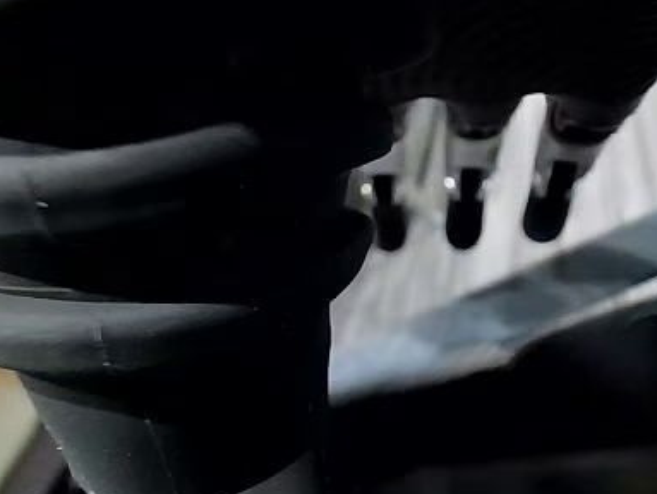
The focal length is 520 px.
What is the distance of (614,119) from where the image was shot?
0.114 m

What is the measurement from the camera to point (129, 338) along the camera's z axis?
6.3 centimetres

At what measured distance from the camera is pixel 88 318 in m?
0.063

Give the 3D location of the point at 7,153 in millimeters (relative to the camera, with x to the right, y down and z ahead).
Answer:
(-32, -9, 58)

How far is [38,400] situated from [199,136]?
0.046 metres

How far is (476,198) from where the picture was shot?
0.172 meters

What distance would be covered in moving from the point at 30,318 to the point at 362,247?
1.73 inches

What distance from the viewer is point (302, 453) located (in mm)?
85

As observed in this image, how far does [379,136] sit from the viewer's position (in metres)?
0.073

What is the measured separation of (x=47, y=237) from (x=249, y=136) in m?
0.024

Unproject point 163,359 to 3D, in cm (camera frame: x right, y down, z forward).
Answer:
(-2.0, 1.4, 6.5)

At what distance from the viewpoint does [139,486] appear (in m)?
0.077

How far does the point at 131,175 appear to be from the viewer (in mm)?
57

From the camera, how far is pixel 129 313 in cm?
6.3

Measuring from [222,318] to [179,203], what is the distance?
1.5cm

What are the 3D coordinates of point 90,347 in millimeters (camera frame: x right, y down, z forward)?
(-27, 12, 63)
